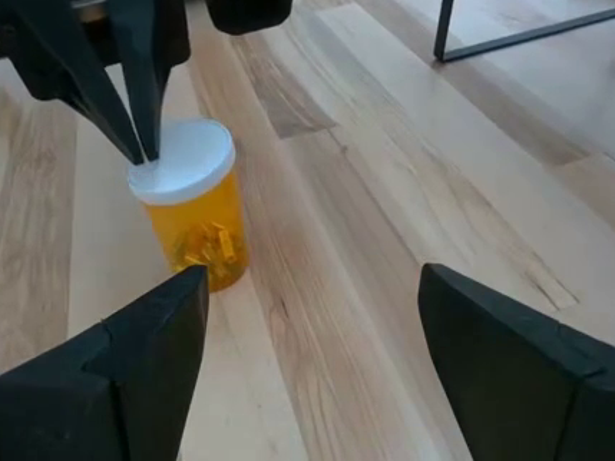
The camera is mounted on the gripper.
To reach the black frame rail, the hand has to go right.
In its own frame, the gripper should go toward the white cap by 5 cm left and 0 cm up.
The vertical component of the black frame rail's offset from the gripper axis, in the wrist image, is 7 cm up.
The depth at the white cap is 18 cm.
